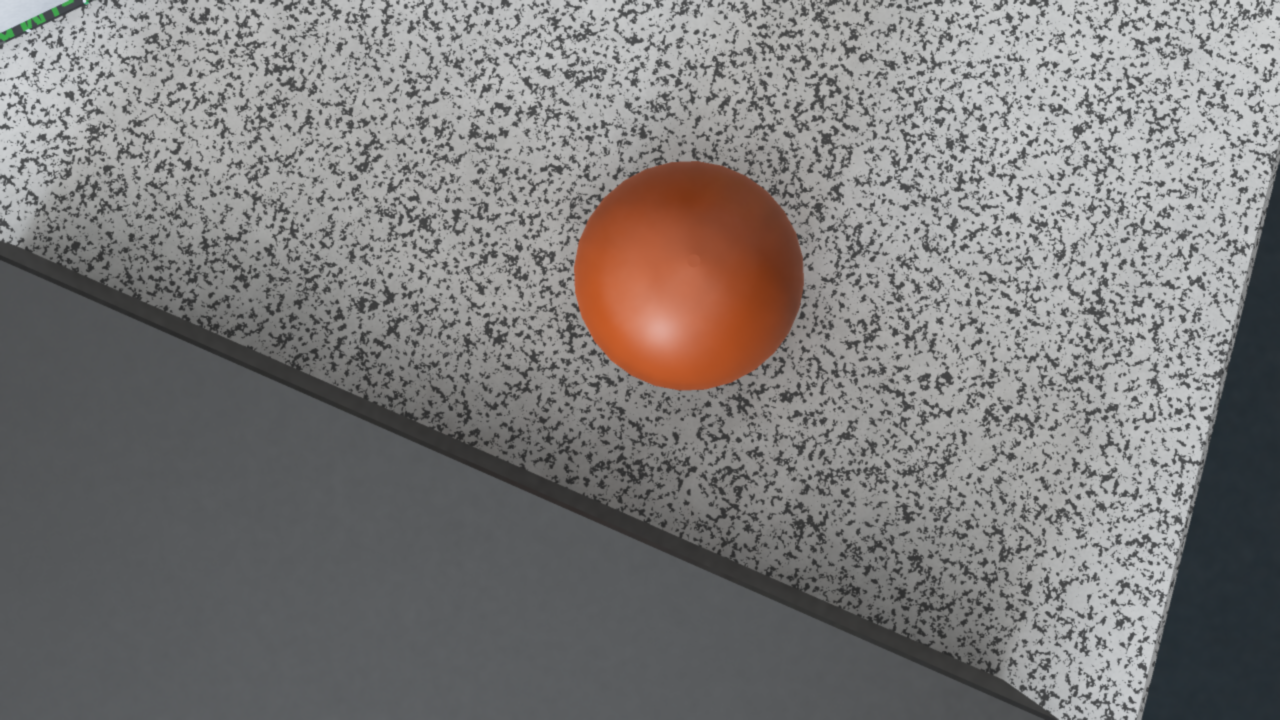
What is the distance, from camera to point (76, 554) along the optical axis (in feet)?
0.708

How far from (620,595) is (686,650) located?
0.052 feet

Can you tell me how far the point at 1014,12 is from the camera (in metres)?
0.260

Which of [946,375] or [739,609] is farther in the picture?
[946,375]

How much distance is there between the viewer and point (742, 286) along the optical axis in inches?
8.37

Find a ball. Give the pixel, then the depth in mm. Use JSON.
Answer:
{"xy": [688, 275], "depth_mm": 211}

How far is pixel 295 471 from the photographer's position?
0.217 meters

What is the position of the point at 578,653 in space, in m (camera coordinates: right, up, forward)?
(-0.011, -0.054, 0.215)

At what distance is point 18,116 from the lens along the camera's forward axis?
258mm

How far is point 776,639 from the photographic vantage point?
0.705 ft

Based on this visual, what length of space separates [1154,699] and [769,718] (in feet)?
2.114

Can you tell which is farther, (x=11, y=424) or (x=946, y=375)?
(x=946, y=375)

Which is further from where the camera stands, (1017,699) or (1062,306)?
(1062,306)

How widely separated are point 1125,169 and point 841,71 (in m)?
0.066

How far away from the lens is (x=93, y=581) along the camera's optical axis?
0.215 m

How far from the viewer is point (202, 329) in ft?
0.821

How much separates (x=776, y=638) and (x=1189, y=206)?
0.135 metres

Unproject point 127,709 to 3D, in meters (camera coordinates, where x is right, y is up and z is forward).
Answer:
(-0.094, -0.064, 0.214)
